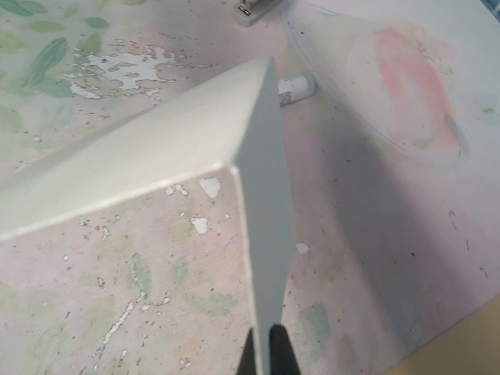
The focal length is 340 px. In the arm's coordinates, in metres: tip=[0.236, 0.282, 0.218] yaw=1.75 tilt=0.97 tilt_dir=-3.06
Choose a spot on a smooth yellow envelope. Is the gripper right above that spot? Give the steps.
Smooth yellow envelope: at (454, 372)
Going straight down, the gripper lands at: (222, 348)
Offset right in the picture ≈ 0.194 m
Offset up in the picture ≈ -0.018 m
Picture right, in the arm's axes = (cos(yaw), sin(yaw)) = (cos(1.75), sin(1.75)) = (-0.178, 0.984)
Picture up, in the arm's axes = (-sin(yaw), cos(yaw)) = (-0.984, -0.178)
Move = offset right × picture right + offset up × picture up = 0.194 × (-0.178, 0.984) + (-0.018) × (-0.984, -0.178) = (-0.017, 0.194) m
New position = tip + move = (0.236, 0.282) + (-0.017, 0.194) = (0.219, 0.476) m
Length of the move = √((-0.017)² + 0.194²) = 0.195 m
Lined up (within 0.02 m)? 0.195 ≥ 0.02, so no
